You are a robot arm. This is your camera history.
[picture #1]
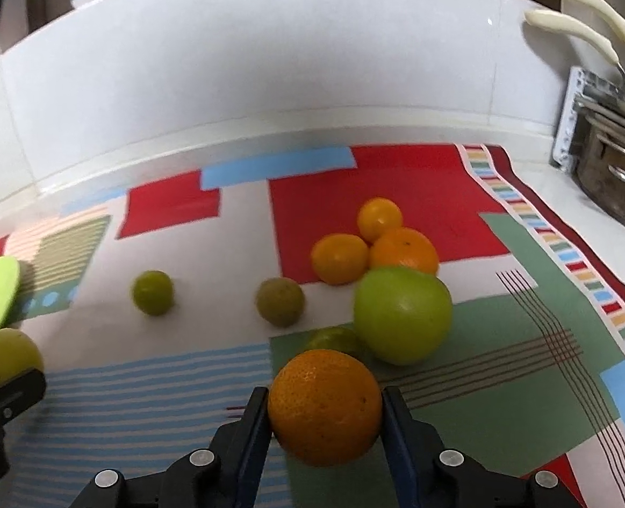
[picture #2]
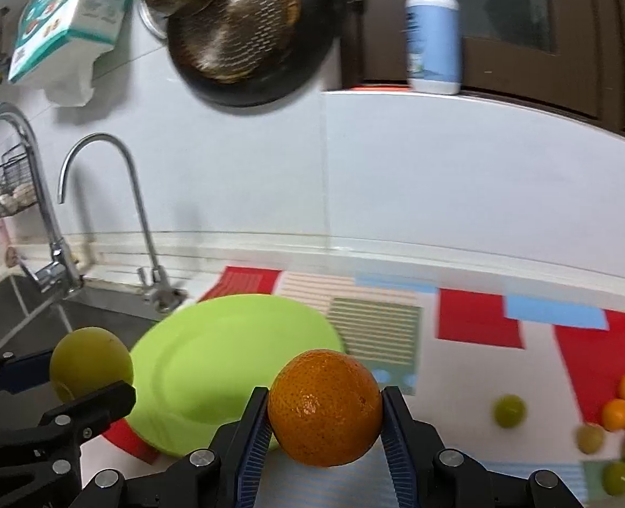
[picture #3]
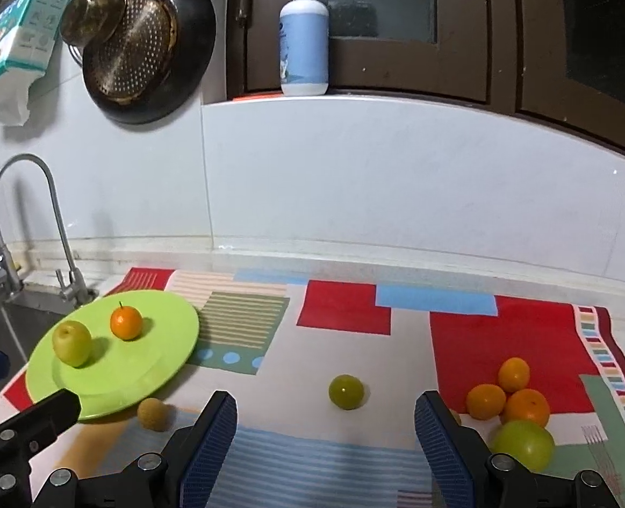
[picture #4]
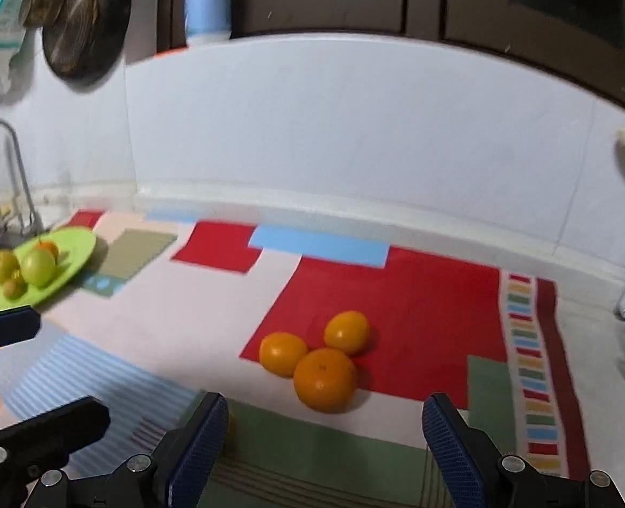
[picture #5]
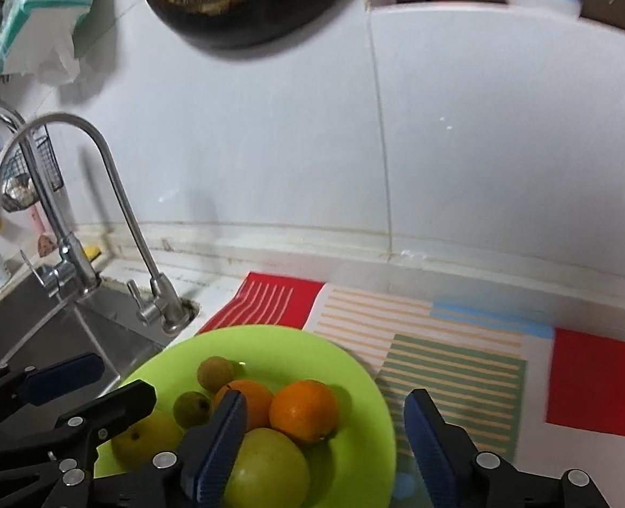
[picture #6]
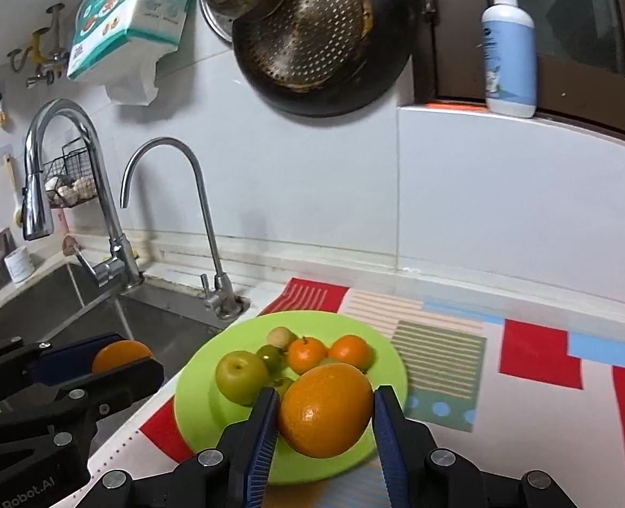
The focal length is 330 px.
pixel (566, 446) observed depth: 7.5 inches
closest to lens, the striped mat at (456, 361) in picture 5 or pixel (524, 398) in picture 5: Pixel (524, 398) in picture 5
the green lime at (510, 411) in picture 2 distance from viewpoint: 8.3 inches
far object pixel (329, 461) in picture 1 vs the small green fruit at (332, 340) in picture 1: The small green fruit at (332, 340) in picture 1
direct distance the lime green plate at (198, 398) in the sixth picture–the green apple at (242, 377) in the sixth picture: 2.4 inches
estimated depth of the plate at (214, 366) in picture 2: 12.0 inches
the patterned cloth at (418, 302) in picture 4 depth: 11.7 inches
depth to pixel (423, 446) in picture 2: 2.8 inches
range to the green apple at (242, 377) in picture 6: 10.4 inches
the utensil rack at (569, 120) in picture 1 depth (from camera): 13.4 inches
